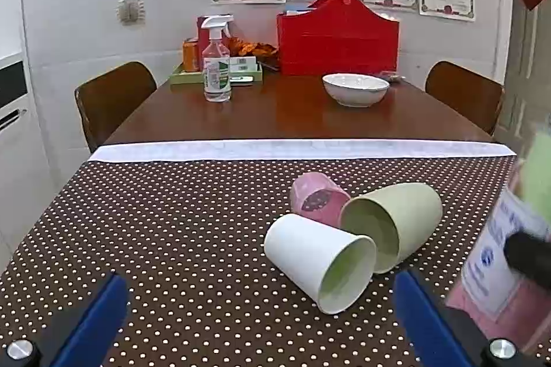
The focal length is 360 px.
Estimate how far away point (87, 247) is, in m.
0.376
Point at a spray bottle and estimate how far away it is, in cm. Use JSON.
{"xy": [217, 61], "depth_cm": 85.1}
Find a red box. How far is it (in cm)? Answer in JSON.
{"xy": [337, 34], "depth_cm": 111.1}
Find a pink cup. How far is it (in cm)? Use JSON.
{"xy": [318, 197], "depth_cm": 36.8}
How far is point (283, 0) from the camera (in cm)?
124.1
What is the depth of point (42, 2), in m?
1.182
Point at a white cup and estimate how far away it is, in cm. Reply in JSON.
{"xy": [320, 262], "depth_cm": 27.7}
